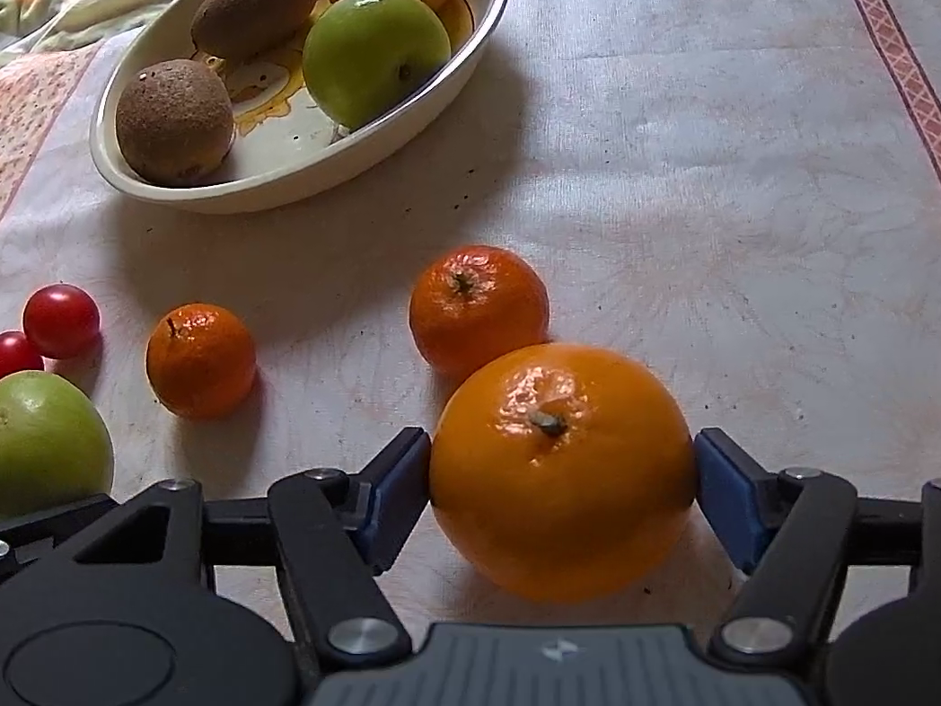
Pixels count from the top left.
Prompt: Quick check: width of the big orange located at (559, 466)? Measure in inches. Round it. Number only.
Response: 2

Prompt: I'd like the distance from the camera to the big orange located at (559, 466). Measure in inches. Round it. Number only.
Response: 4

